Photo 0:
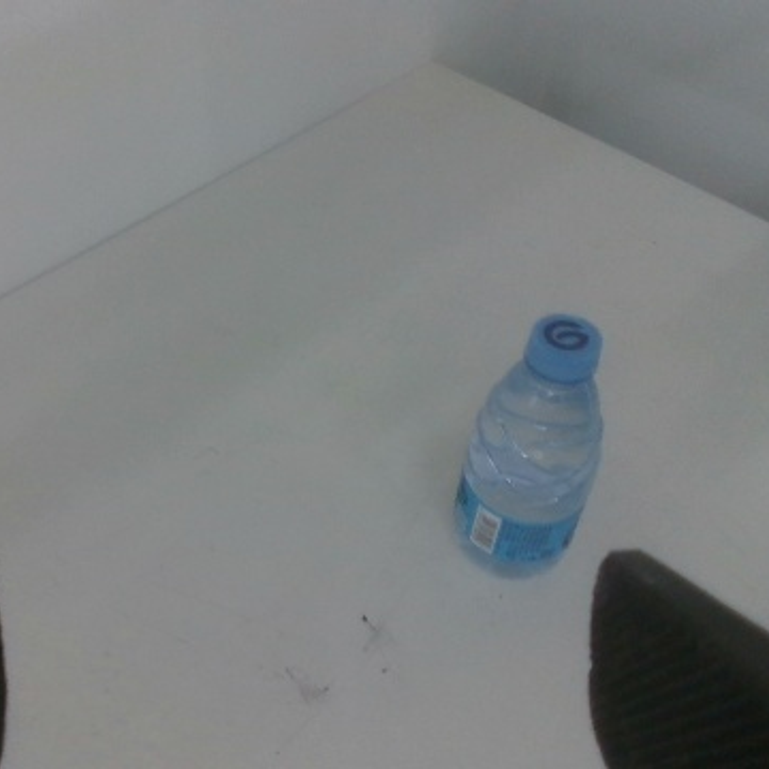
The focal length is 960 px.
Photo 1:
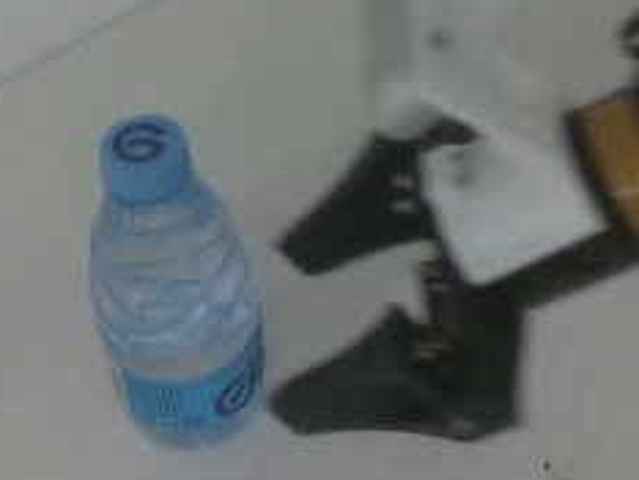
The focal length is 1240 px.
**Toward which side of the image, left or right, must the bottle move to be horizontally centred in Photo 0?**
Left

